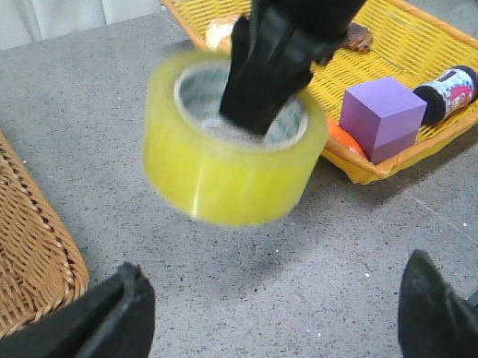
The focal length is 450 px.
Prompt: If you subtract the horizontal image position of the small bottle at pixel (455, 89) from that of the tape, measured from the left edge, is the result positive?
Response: no

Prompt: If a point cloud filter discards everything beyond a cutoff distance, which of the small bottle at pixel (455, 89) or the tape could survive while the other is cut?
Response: the tape

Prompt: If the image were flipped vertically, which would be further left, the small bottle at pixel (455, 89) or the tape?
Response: the tape

